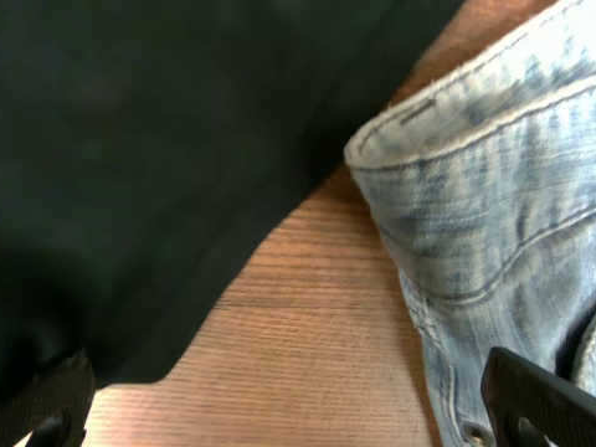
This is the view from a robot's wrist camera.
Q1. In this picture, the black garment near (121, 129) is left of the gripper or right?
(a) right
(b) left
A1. (b) left

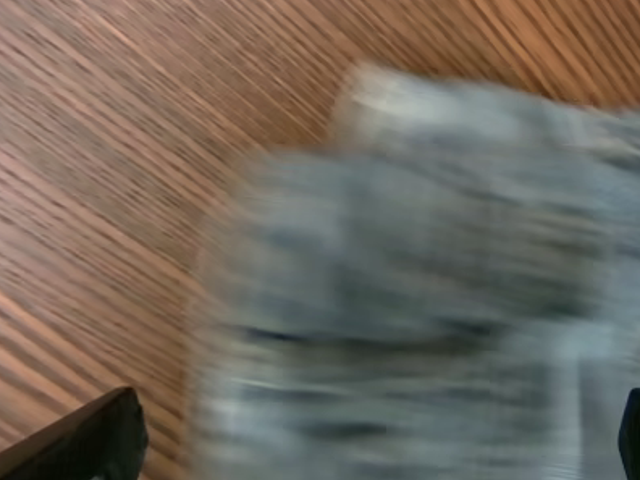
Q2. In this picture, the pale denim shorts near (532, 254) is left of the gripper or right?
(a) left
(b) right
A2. (b) right

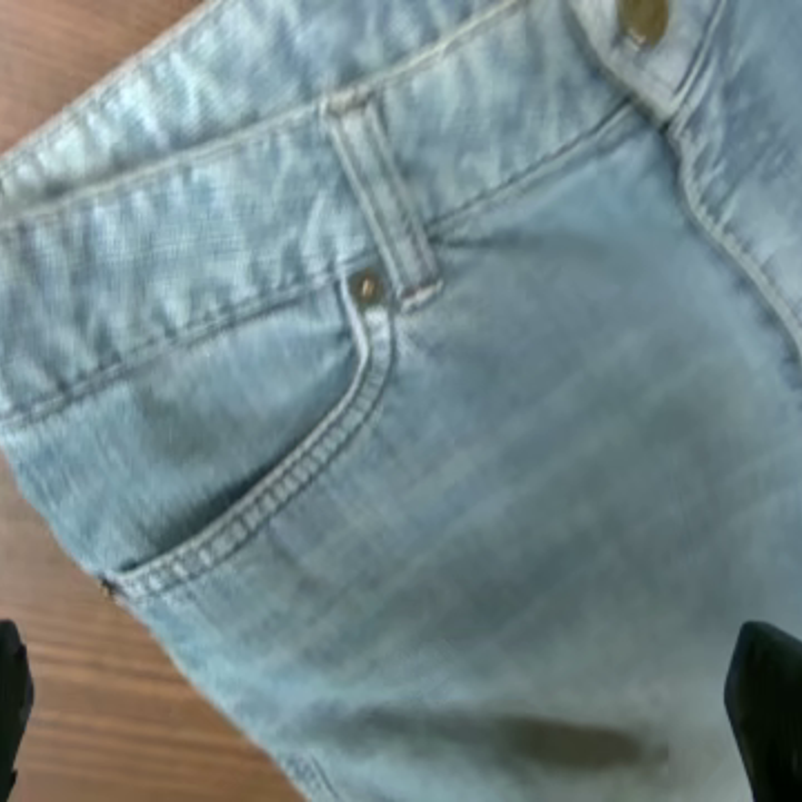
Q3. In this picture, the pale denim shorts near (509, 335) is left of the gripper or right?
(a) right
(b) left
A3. (a) right

